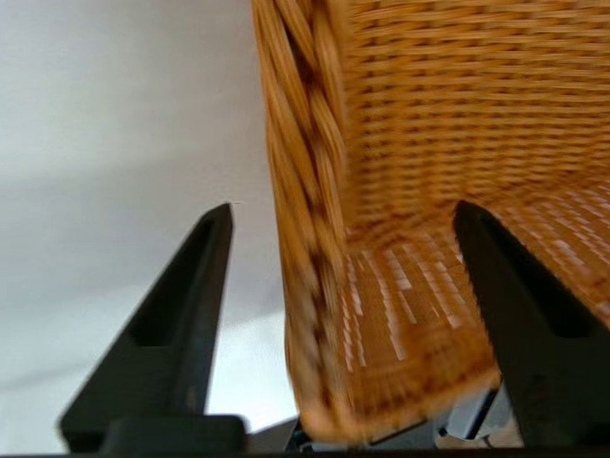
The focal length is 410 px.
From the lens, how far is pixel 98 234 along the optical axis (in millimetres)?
163

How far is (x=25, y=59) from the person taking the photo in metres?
0.125

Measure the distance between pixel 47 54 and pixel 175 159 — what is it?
5.1cm

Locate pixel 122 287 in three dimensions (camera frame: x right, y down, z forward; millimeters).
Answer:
(-79, 26, 180)

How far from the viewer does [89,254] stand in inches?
6.54

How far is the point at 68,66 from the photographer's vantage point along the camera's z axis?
13.0 centimetres

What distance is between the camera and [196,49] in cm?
14.0

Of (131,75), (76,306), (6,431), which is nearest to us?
(131,75)

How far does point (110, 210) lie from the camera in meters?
0.160

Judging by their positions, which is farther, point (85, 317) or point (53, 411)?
point (53, 411)

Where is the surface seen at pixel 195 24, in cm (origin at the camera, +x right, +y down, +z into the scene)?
(-3.6, -6.7, 13.6)

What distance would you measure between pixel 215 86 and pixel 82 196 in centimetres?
6.3

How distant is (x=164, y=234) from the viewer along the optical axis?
0.571 feet

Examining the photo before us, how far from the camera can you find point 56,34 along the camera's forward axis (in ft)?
0.409

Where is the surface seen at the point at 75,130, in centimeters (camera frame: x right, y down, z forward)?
(-7.7, -3.3, 14.0)

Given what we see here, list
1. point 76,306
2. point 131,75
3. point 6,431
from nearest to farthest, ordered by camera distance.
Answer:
point 131,75 → point 76,306 → point 6,431

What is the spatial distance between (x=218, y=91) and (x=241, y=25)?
0.078ft

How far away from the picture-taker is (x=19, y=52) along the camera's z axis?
12.4 centimetres

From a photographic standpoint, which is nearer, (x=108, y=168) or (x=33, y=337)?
(x=108, y=168)

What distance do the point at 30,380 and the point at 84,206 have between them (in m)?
0.095

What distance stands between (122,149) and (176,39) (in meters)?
0.043

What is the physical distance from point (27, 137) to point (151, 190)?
43 mm

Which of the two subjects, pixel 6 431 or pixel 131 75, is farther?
pixel 6 431
